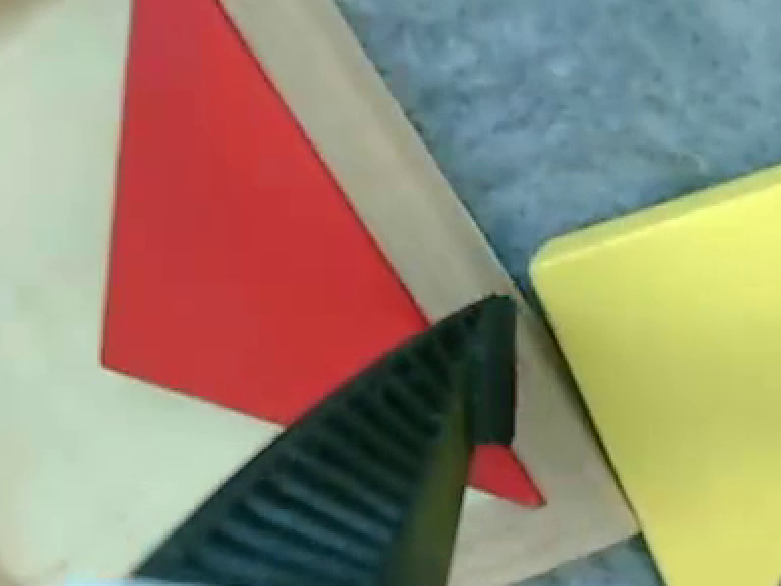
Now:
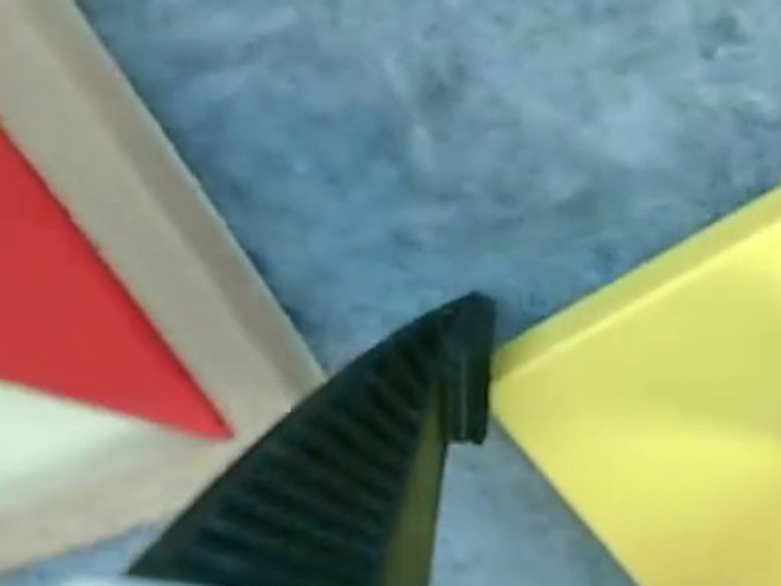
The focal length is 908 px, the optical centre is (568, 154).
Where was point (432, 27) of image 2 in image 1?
[672, 128]
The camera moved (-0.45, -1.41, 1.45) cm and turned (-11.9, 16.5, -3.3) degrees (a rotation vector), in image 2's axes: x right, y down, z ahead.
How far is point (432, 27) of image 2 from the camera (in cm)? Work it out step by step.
In image 1: (672, 128)
Lens distortion: small
With the camera's turn undone = (672, 128) rotated by (11.9, -16.5, 3.3) degrees = (414, -68)
Parallax in y = -68 - 27 = -95 px
Pixels from centre = -68 - 154 = -222 px
Depth = (focal length × move down - pixels from centre × move ahead) / parallax = (908 × (-1.41) - (-222) × 1.45) / (-95) = (-1280.28 - (-321.9)) / (-95) = -958.38 / (-95) = 10.1 cm
